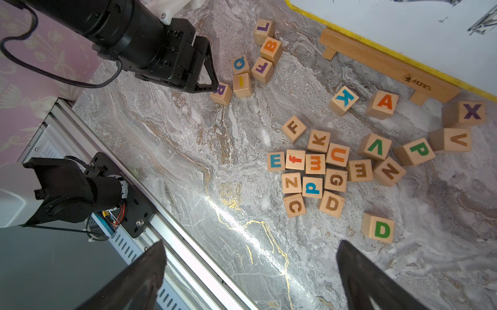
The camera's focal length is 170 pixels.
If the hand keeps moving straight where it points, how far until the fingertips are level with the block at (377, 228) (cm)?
Approximately 11.4 cm.
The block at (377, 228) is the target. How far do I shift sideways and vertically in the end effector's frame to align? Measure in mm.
Right by 180 mm / down by 112 mm.
